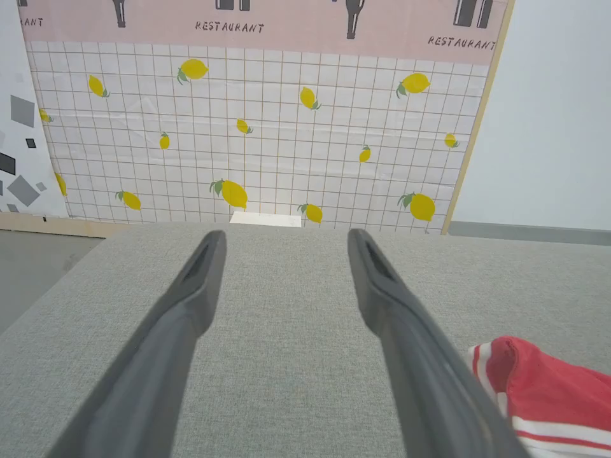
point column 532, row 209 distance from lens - 1.232 m.
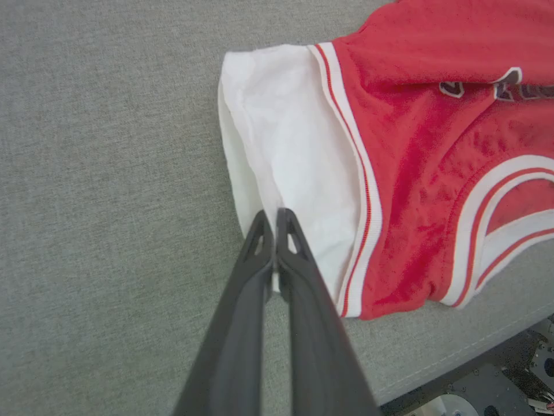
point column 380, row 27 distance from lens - 0.189 m.
